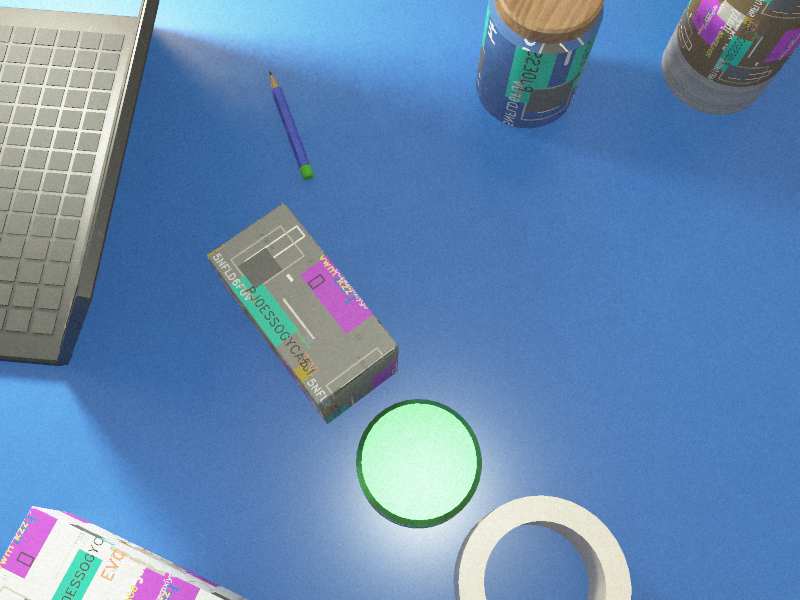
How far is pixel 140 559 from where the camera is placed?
482 millimetres

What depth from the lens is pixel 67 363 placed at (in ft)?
1.867

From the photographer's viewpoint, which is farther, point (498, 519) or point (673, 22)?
point (673, 22)

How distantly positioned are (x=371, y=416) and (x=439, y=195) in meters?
0.185

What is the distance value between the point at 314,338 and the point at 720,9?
37.0 centimetres

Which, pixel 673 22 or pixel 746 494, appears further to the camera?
pixel 673 22

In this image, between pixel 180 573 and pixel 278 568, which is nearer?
pixel 180 573

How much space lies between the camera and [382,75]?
0.664 m

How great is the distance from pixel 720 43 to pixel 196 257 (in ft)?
1.397

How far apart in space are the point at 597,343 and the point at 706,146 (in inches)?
7.72

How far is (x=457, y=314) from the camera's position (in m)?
0.596

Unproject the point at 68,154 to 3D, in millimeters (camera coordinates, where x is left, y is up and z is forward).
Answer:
(263, 116, 625)

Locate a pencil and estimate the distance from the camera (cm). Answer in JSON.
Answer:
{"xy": [291, 130], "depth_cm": 63.7}

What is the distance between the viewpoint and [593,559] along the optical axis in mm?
508

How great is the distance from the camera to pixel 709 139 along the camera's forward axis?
25.41 inches

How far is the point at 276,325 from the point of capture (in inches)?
20.35

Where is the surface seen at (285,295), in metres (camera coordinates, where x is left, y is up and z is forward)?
(0.076, 0.003, 0.524)

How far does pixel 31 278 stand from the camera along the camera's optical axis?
0.591m
